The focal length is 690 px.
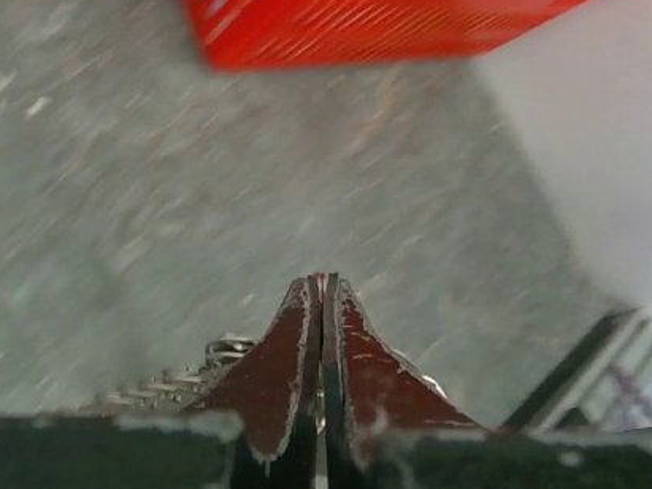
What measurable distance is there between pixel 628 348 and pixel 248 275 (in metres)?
0.48

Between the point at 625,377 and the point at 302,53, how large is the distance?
0.48 metres

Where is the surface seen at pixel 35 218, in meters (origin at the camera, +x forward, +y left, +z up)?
(0.393, 0.166, 0.015)

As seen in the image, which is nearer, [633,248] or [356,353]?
[356,353]

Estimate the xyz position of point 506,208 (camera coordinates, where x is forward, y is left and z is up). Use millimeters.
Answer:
(697, -184, 37)

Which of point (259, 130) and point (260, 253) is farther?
point (259, 130)

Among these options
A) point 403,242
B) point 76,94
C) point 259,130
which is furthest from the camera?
point 403,242

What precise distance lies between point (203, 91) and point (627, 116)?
46.5 cm

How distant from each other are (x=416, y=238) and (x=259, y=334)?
0.19m

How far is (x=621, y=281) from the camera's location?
0.78 metres

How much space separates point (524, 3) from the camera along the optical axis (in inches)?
23.73

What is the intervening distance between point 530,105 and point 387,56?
0.766 feet

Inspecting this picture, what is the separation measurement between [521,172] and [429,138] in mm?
144

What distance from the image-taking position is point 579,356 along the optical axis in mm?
686

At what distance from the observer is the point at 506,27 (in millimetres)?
660

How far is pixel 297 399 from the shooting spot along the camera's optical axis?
0.281ft

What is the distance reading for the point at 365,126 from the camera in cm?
60.4

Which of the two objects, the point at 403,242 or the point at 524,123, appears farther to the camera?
the point at 524,123

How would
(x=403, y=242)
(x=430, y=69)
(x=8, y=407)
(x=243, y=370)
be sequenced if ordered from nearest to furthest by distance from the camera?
(x=243, y=370), (x=8, y=407), (x=403, y=242), (x=430, y=69)

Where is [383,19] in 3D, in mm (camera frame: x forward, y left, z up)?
(513, -43, 171)

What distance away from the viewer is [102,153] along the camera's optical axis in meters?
0.43

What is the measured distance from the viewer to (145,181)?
446mm

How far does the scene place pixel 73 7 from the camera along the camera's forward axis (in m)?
0.46
